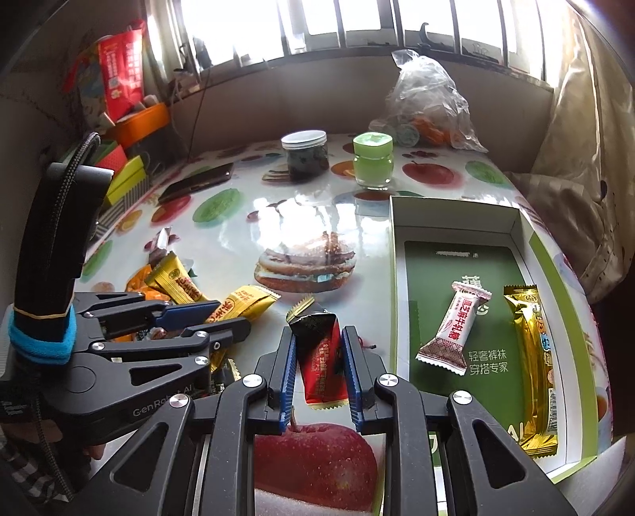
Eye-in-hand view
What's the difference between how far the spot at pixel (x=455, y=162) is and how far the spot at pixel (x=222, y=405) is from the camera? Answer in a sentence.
Depth-wise, the spot at pixel (x=455, y=162) exceeds the spot at pixel (x=222, y=405) by 283mm.
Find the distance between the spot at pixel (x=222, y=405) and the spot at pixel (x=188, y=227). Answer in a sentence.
Between the spot at pixel (x=222, y=405) and the spot at pixel (x=188, y=227), the distance is 307mm.
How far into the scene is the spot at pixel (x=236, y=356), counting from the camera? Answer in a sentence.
The camera depth at the spot at pixel (x=236, y=356) is 169mm.
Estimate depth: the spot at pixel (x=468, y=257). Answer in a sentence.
The spot at pixel (x=468, y=257) lies at roughly 196mm from the camera.
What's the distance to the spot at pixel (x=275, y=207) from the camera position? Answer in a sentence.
The estimated depth of the spot at pixel (x=275, y=207) from the camera is 304mm.
